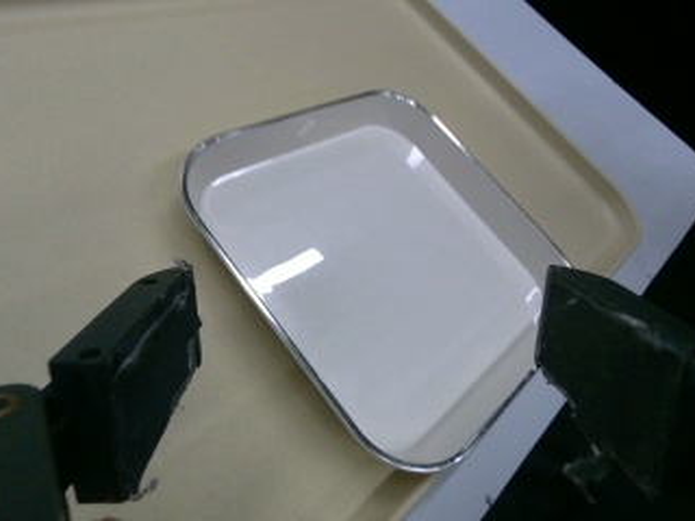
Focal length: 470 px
What is the depth value of the dish at (365, 270)? Report lengths in inches. Format: JSON

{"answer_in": 8.4}

What's the distance to the point at (137, 398) from the camera position? Report lengths in inches. Format: JSON

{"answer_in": 2.8}

Tell me the distance from the camera to the point at (533, 480). Report lengths in inches. Format: JSON

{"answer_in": 7.6}

Find the distance between the point at (444, 480) and the camera. Report lengths in inches. Format: JSON

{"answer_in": 7.0}

What's the straight distance from the point at (452, 168) over to the dish at (365, 270)? Report lengths in inches. Format: JSON

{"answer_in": 4.2}

